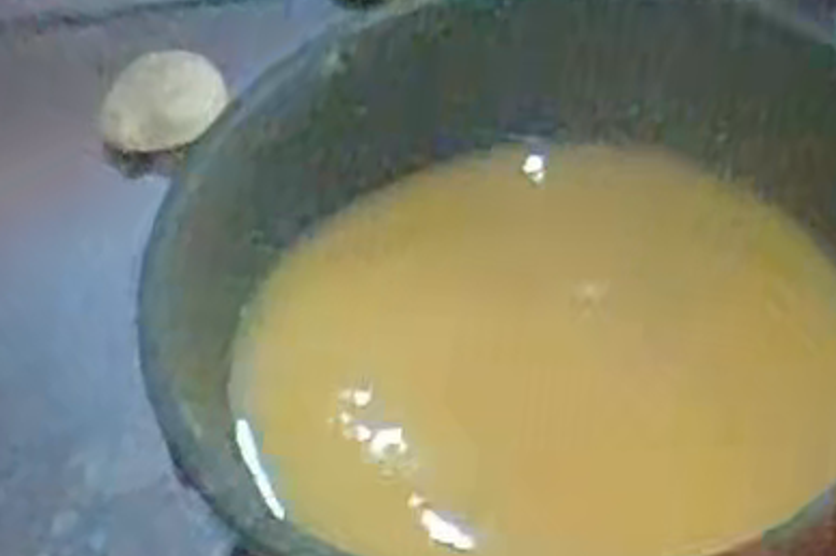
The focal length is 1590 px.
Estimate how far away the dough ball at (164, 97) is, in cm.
76.8
